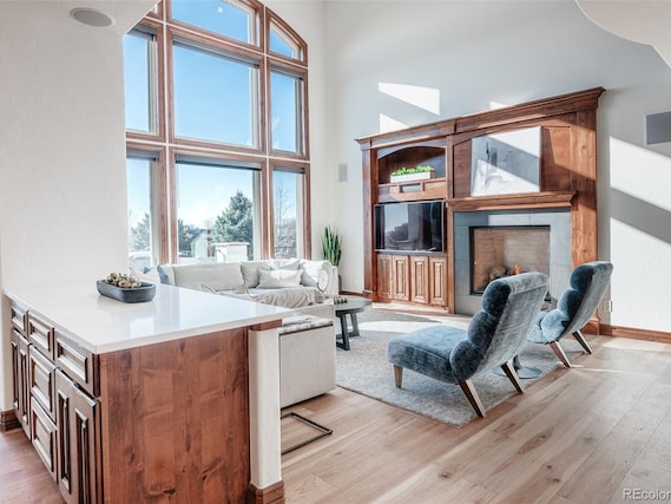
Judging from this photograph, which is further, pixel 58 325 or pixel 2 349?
pixel 2 349

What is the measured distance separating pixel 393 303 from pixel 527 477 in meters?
4.87

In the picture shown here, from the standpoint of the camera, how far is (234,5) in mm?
6861

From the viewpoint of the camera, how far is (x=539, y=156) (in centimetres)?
534

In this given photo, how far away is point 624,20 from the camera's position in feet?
9.71

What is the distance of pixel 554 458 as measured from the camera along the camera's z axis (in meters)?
2.34

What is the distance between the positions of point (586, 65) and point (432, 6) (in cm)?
245

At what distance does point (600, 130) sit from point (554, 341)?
260 centimetres

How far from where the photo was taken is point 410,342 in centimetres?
316

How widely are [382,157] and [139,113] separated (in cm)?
366

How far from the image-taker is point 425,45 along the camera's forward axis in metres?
6.53

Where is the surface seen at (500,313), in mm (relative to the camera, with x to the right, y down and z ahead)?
(959, 357, 2619)

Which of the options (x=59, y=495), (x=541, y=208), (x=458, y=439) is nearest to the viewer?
(x=59, y=495)

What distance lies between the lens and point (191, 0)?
20.9 feet

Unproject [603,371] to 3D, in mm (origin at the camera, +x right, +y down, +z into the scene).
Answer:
(2207, 984, 3742)

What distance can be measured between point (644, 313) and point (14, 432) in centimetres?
562

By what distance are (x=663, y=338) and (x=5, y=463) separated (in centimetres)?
560

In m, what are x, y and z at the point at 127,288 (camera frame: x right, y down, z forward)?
(-1.00, 0.18, 2.11)

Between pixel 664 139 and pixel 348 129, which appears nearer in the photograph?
pixel 664 139

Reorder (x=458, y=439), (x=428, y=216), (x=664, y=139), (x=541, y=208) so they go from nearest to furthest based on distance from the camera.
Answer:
(x=458, y=439), (x=664, y=139), (x=541, y=208), (x=428, y=216)

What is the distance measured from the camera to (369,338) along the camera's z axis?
4.92m

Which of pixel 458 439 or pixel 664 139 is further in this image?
pixel 664 139

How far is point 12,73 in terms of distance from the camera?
2590mm
